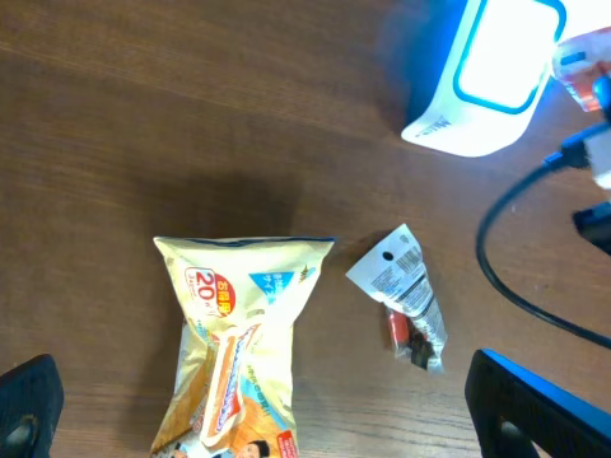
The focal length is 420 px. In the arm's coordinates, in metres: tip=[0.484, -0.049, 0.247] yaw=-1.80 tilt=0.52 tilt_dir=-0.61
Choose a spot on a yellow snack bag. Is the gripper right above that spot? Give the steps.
Yellow snack bag: at (245, 279)
Where the gripper would land: (208, 286)
Offset right in the image ~ 0.025 m
Offset up in the image ~ 0.005 m
Image right, in the arm's axes = (cos(yaw), sin(yaw)) = (cos(-1.80), sin(-1.80)) = (-0.227, -0.974)
Image up, in the arm's axes = (-sin(yaw), cos(yaw)) = (0.974, -0.227)
Move = offset right * image right + offset up * image up = 0.025 * (-0.227, -0.974) + 0.005 * (0.974, -0.227) = (-0.001, -0.025) m
New position = tip + move = (0.484, -0.049) + (-0.001, -0.025) = (0.483, -0.074) m
Distance to move = sqrt((-0.001)**2 + (-0.025)**2) = 0.025 m
Lined up (within 0.02 m)? 0.025 >= 0.02, so no
